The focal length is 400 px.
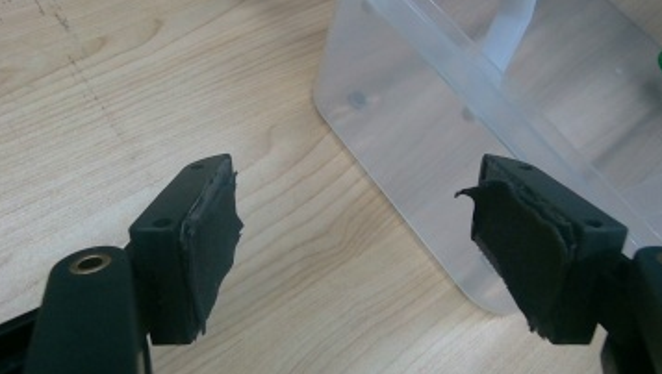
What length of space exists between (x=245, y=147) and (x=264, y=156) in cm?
1.1

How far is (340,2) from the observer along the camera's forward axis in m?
0.18

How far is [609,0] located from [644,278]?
39.7 centimetres

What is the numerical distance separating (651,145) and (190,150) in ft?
1.04

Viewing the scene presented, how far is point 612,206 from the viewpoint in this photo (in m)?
0.10

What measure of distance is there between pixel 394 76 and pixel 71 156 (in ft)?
0.52

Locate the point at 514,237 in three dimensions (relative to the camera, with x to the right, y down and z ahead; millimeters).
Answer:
(40, 11, 89)

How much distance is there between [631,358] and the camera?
2.52 inches

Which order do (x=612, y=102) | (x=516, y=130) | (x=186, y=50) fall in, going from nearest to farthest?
(x=516, y=130)
(x=186, y=50)
(x=612, y=102)

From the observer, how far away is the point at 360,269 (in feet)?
0.66

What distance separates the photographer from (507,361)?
0.20 meters

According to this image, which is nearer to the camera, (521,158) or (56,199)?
(521,158)

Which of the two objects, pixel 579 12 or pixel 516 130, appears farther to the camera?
pixel 579 12

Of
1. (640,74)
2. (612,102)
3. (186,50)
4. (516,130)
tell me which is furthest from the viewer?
(640,74)

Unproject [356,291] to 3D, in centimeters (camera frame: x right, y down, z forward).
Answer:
(1.3, 5.1, 19.7)

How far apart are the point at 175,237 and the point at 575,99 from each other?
31.1 cm

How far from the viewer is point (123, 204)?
0.19 metres

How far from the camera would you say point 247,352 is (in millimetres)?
174

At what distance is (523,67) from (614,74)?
0.08 metres

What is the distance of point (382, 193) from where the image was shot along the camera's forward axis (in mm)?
223

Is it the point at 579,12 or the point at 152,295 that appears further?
the point at 579,12

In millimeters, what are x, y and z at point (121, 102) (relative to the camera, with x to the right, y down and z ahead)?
(-111, -45, 212)

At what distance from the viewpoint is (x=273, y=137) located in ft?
0.73
